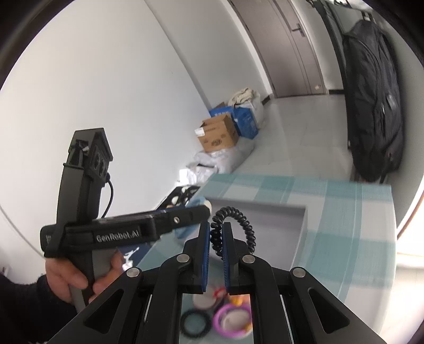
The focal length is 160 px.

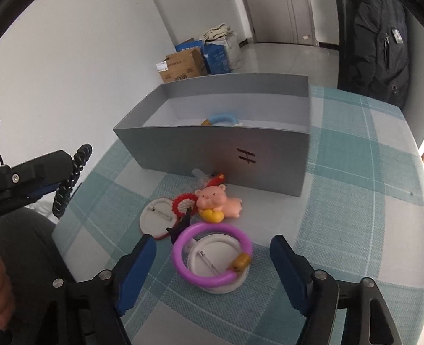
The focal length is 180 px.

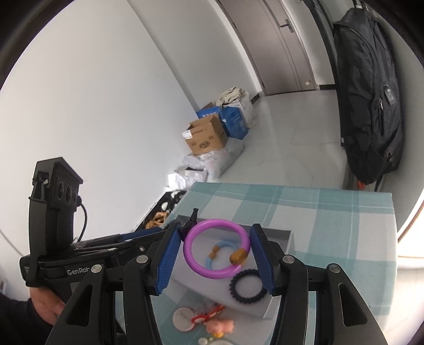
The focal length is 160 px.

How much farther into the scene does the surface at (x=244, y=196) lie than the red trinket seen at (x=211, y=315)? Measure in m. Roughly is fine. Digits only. 0.16
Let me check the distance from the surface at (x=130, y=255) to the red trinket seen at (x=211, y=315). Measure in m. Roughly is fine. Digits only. 0.13
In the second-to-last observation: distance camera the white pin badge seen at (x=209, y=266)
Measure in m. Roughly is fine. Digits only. 0.11
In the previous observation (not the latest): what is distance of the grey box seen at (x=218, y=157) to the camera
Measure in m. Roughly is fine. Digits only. 0.14
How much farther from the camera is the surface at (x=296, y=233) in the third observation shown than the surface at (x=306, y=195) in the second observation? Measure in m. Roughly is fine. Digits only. 0.08
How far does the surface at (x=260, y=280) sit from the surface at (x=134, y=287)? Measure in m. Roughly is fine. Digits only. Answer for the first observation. 0.06
